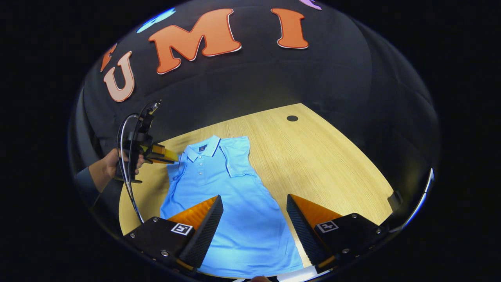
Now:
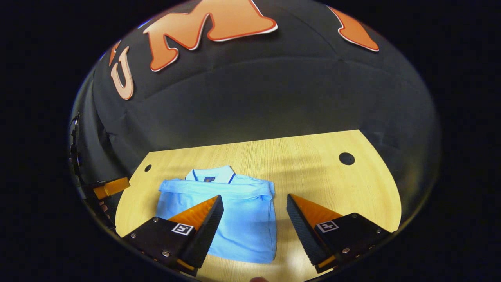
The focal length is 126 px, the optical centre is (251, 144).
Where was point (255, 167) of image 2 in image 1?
[234, 133]
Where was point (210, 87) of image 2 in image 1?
[200, 85]
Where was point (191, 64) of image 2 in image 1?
[188, 69]
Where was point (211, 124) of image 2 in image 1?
[198, 111]
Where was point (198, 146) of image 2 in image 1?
[186, 132]
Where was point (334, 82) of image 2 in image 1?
[274, 75]
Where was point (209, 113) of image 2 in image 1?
[198, 102]
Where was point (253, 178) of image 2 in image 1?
[234, 138]
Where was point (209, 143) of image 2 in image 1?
[195, 128]
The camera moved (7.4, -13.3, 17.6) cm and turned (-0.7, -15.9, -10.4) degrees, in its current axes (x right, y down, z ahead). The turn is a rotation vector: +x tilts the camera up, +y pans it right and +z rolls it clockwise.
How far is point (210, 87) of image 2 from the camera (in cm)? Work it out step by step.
Same point in image 1: (200, 85)
Lens distortion: too large to triangulate
Depth by eye ≈ 27.7 cm
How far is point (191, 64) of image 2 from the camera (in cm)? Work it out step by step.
Same point in image 1: (188, 69)
Lens distortion: too large to triangulate
Depth by eye ≈ 21.5 cm
